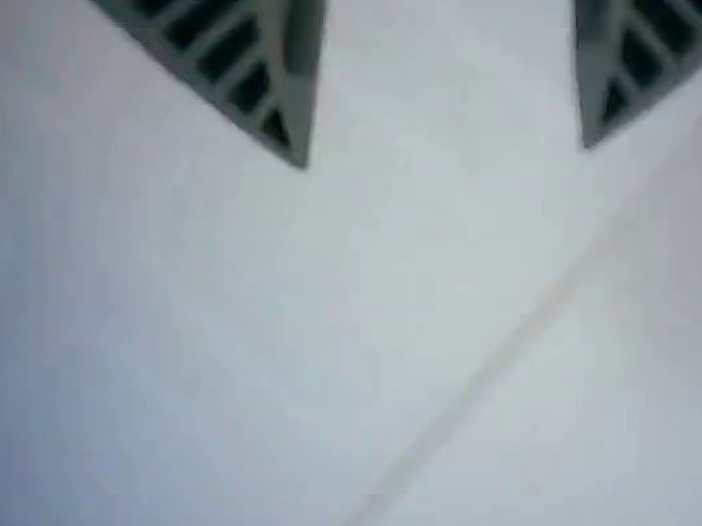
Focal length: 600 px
1. At what distance from the camera does the spot at (612, 253) appear?
Along the camera's viewing axis, the spot at (612, 253) is 8.8 in out.
2. Is the spot at (57, 159) nearer the camera than the spot at (407, 227) is? Return a boolean.
True
3. How far away from the viewer does the spot at (313, 419) sit?
The distance between the lens and the spot at (313, 419) is 6.5 in.
4. Let me know the depth of the spot at (300, 297).
The z-distance from the camera to the spot at (300, 297) is 6.7 in.
5. Give me the depth of the spot at (371, 379).
Along the camera's viewing axis, the spot at (371, 379) is 6.9 in out.
6. What distance separates the spot at (62, 48) from the camera?
Looking through the camera, the spot at (62, 48) is about 6.0 in away.
